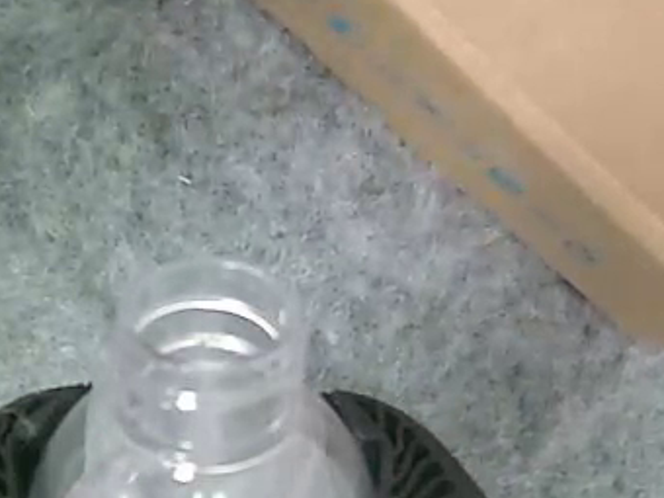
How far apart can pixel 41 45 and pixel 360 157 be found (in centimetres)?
7.4

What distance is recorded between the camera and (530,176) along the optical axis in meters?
0.170

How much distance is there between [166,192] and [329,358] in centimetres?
5.4

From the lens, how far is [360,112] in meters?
0.203

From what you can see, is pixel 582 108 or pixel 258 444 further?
pixel 582 108

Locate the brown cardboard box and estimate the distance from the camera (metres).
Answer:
[448,163], 0.196 metres

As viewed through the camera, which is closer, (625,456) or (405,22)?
(405,22)

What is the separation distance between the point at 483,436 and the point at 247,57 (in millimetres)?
107

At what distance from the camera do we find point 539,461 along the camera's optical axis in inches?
8.77

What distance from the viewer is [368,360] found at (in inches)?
8.18

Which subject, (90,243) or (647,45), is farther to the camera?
(647,45)

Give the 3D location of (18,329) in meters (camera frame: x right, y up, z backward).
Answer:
(-0.067, -0.017, -0.183)

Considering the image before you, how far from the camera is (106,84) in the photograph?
186 mm

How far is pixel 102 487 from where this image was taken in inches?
4.16

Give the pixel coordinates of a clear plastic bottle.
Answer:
(194, 487)

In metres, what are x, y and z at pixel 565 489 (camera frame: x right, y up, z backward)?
(0.058, -0.060, -0.226)

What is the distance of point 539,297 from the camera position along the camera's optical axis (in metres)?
0.219

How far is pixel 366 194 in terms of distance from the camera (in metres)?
0.205

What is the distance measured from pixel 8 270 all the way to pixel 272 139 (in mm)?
64
